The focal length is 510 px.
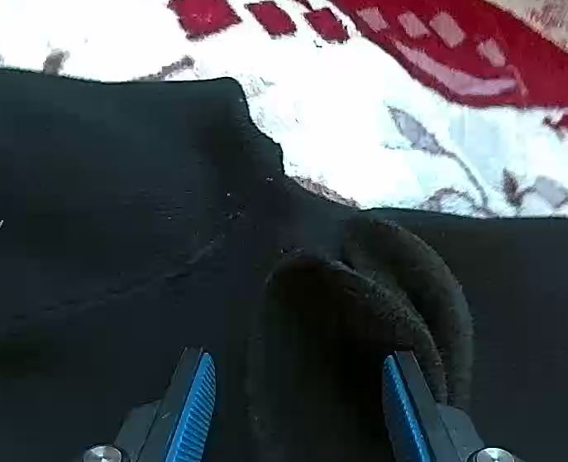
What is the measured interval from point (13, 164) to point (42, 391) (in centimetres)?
5.8

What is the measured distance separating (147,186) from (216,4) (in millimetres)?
111

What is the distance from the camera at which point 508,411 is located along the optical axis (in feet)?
0.47

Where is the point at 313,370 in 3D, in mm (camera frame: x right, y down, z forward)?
(8, 36, 128)

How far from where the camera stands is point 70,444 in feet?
0.36

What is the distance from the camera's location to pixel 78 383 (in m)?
0.12

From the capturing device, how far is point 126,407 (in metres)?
0.12

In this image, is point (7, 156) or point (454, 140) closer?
point (7, 156)

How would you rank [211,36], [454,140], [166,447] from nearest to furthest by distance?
[166,447] < [211,36] < [454,140]

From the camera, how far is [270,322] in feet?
0.43

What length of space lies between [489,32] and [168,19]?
21.1 centimetres

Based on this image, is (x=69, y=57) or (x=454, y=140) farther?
(x=454, y=140)

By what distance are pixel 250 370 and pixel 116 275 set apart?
4.2cm

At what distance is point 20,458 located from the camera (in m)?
0.10

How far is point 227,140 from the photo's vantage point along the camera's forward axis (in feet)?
0.48

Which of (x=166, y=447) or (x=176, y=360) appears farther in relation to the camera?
(x=176, y=360)

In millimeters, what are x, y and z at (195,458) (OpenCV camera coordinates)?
(-18, 45, 93)

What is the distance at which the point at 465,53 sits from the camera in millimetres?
267

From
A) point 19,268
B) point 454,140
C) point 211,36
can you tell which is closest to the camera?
point 19,268

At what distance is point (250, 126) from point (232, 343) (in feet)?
0.20

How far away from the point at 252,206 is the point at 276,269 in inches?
0.80

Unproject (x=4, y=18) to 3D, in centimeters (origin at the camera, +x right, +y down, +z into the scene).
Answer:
(-10.4, -8.0, 15.8)

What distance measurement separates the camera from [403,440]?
9.2cm
